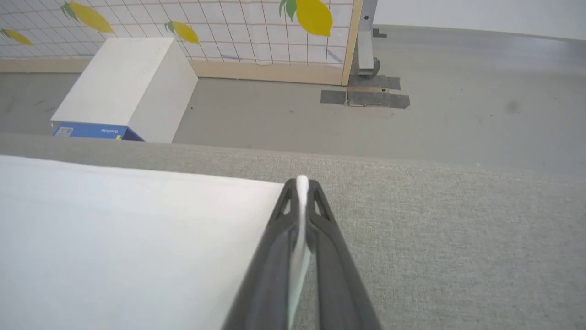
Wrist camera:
Please identify which of the spot at x=235, y=130 and the spot at x=424, y=306 is nearest the camera.
Answer:
the spot at x=424, y=306
checking depth order, the spot at x=387, y=27 or the spot at x=430, y=287 nearer the camera?
Answer:
the spot at x=430, y=287
Depth-wise, how much farther is the spot at x=193, y=104 than the spot at x=516, y=212 (centimetres)?
Answer:
about 52.5 cm
How much is the distance from the spot at x=193, y=104 to the spot at x=424, y=306 (centimetres)?
Answer:
about 71.9 cm
